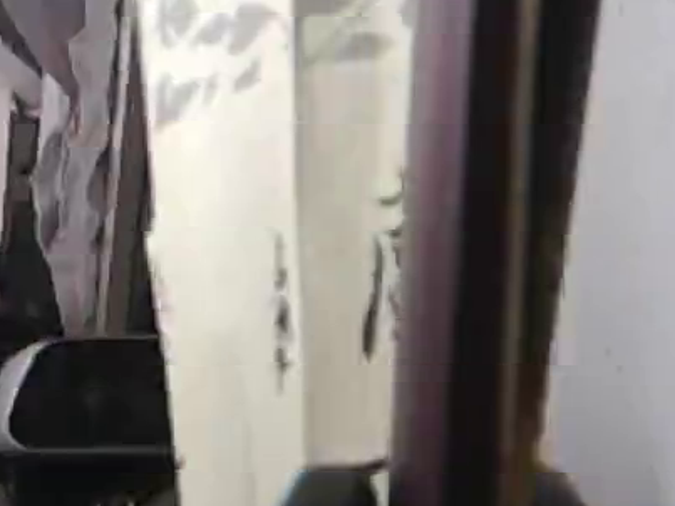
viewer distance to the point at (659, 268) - 15 in
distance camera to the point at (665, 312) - 15 in
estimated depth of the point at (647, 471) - 15 in
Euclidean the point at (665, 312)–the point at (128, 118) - 53 in
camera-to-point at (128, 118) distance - 66 in
